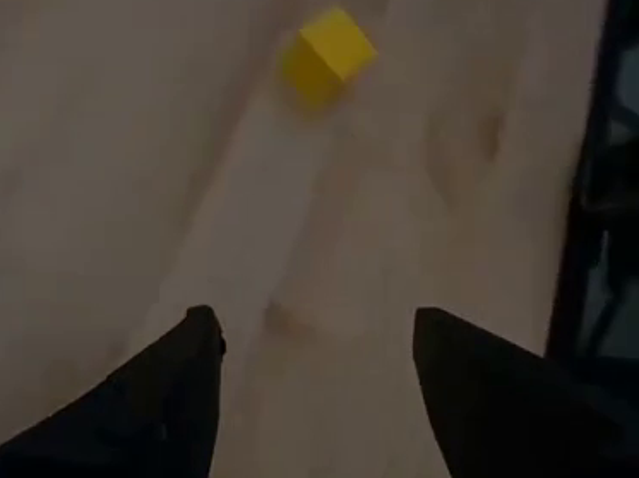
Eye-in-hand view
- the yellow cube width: 1.6 in
